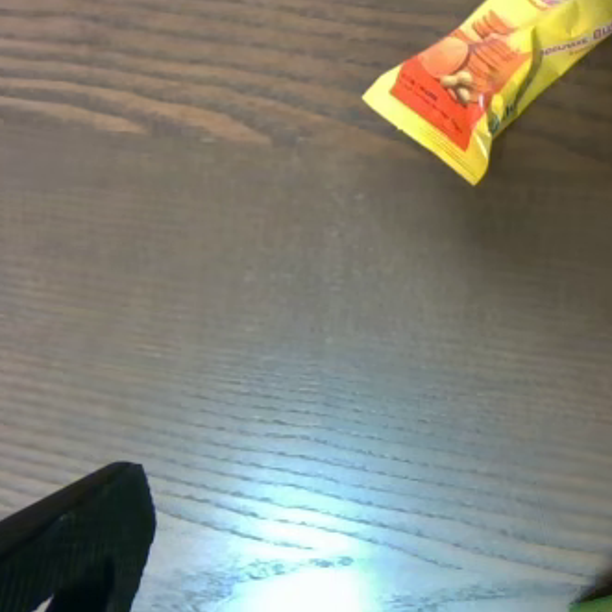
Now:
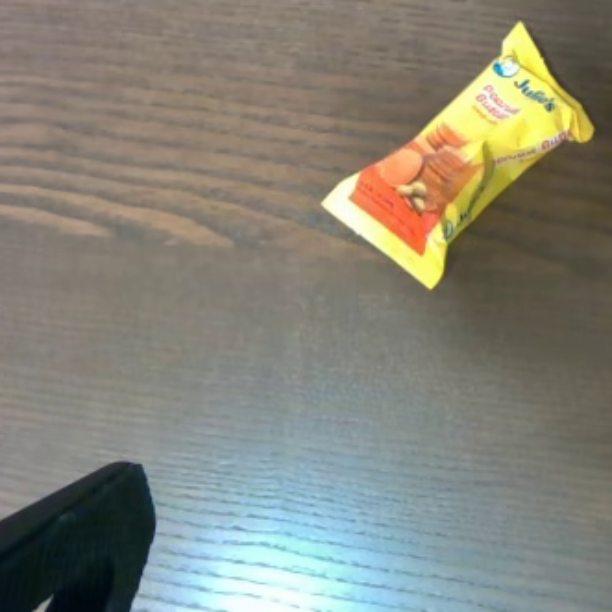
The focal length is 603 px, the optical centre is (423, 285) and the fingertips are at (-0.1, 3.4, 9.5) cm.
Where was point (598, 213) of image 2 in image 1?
out of view
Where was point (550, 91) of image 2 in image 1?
out of view
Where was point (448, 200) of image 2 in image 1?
[494, 91]
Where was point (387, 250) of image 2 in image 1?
[429, 145]
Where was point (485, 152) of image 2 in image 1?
[534, 40]
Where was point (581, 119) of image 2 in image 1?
out of view
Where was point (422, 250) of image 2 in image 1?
[466, 145]
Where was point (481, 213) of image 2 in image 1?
[527, 107]
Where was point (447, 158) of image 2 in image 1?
[494, 45]
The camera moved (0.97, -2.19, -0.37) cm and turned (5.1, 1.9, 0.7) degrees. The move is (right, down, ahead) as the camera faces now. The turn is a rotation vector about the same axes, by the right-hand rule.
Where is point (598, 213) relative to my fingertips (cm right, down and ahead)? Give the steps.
In image 1: out of view, so can't triangulate
Depth ~ 28.6 cm
Right of the camera = (x - centre x) * depth / focal length = (598 - 423) * 28.6 / 603 = 8.3 cm
Down from the camera = (y - centre y) * depth / focal length = (213 - 285) * 28.6 / 603 = -3.4 cm
From the fingertips = (right, down, depth) - fingertips = (8.3, -3.4, 28.6) - (-0.1, 3.4, 9.5) = (8.4, -6.8, 19.1) cm
If I closed now, would that point be between the fingertips? no
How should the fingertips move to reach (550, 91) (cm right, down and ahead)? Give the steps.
In image 1: out of view, so can't triangulate
Depth ~ 26.8 cm
Right of the camera = (x - centre x) * depth / focal length = (550 - 423) * 26.8 / 603 = 5.6 cm
Down from the camera = (y - centre y) * depth / focal length = (91 - 285) * 26.8 / 603 = -8.6 cm
From the fingertips = (right, down, depth) - fingertips = (5.6, -8.6, 26.8) - (-0.1, 3.4, 9.5) = (5.7, -12.0, 17.3) cm
If I closed now, would that point be between the fingertips? no
